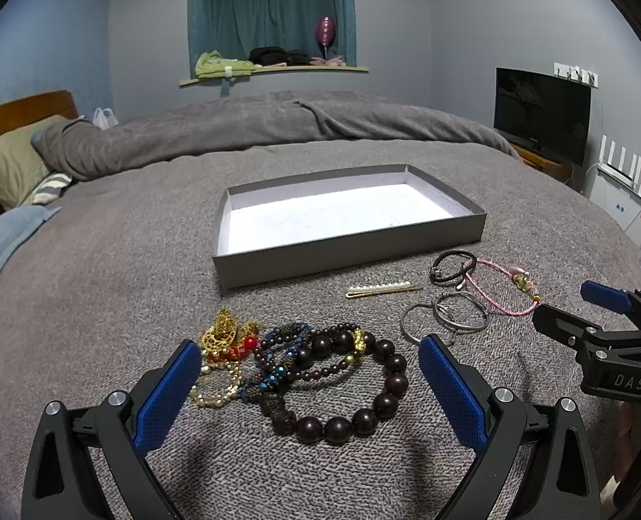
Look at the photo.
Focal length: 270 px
How much more remote from the camera is the spot at x=281, y=224 than the spot at x=386, y=280 in inches? Reply in plain English.
Answer: 3.8 inches farther.
From the spot at x=398, y=258, how far is the spot at x=281, y=224 in inches? Reply in plain English.
Answer: 5.8 inches
In this picture, how far from the camera is the spot at x=225, y=43 in inches? Reply in plain English.
Answer: Close to 73.0 inches.
Estimate depth: the spot at x=327, y=62. Measure in inches. Reply in plain English.
Answer: About 78.4 inches from the camera.
Need depth of the spot at x=398, y=258 from the camera. Measure in inches. Reply in plain English.
Answer: I'd say 10.0 inches.
Report the depth value at the spot at x=491, y=376. Measure in inches. Reply in plain English.
Answer: Maybe 5.3 inches.
